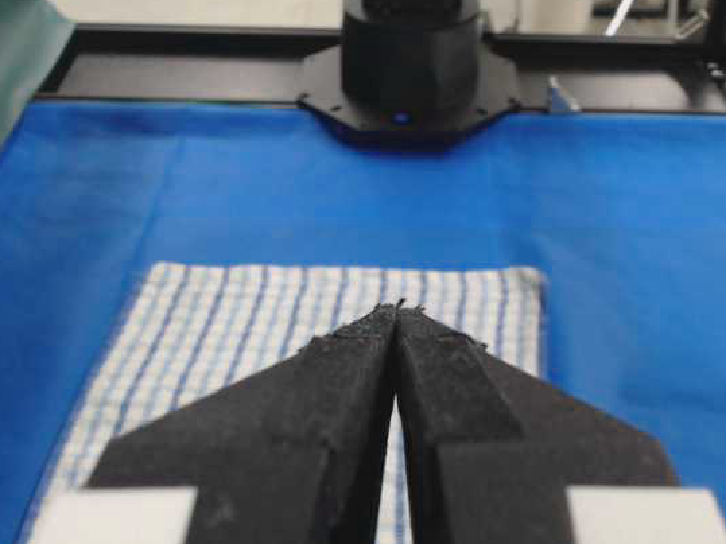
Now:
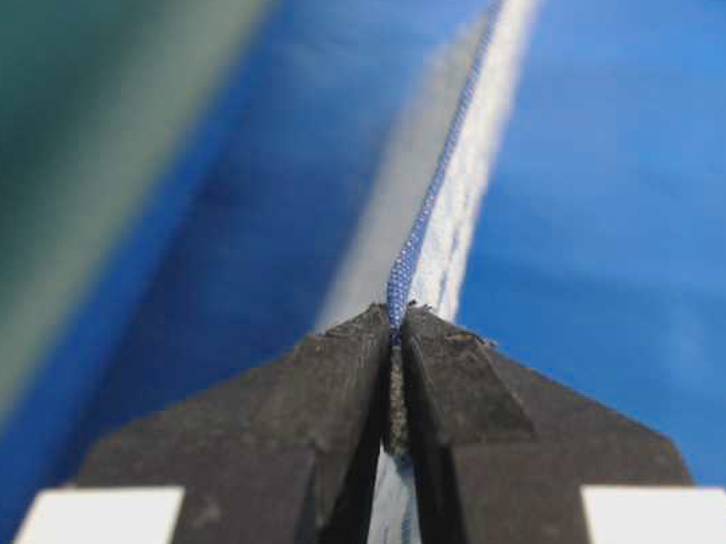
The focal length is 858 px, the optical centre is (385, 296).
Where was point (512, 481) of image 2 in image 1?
on the gripper
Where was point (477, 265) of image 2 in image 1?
hidden
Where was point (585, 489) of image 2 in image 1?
on the gripper
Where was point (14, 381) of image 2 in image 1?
out of view
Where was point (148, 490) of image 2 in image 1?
on the gripper
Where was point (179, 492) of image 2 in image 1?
on the gripper
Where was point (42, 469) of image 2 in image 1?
out of view
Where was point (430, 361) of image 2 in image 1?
on the gripper
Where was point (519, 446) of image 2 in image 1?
on the gripper
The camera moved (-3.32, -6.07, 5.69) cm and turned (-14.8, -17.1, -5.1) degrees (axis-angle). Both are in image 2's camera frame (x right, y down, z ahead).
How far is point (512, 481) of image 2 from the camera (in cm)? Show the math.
Same point in image 1: it moves with the camera, so can't triangulate
Depth by eye ≈ 8.8 cm
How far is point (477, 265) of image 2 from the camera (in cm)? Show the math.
Same point in image 1: hidden, so can't triangulate
Depth by eye ≈ 45.0 cm
